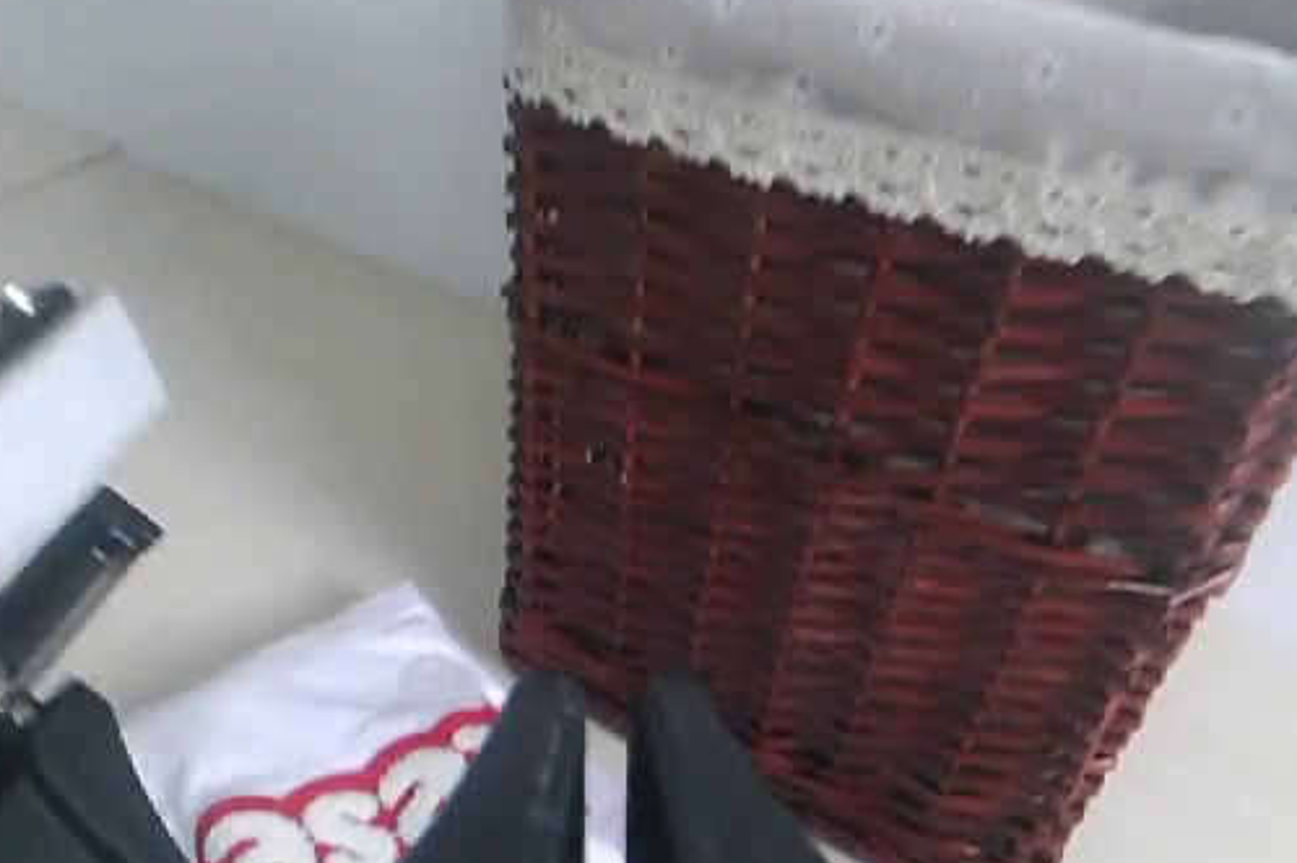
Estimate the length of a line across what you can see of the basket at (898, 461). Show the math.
True span ≈ 27.4 cm
Opposite edges: (519, 236), (1251, 534)
Apparent span = √((1251 - 519)² + (534 - 236)²) = 790 px
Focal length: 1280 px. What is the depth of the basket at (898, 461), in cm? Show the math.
Depth = focal length × true span / apparent span = 1280 × 27.4 / 790 = 44.4 cm
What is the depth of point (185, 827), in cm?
52.3
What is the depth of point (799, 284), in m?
0.43
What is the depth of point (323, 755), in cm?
55.6
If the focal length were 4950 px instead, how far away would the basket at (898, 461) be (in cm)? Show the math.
Depth = focal length × true span / apparent span = 4950 × 27.4 / 790 = 171.7 cm
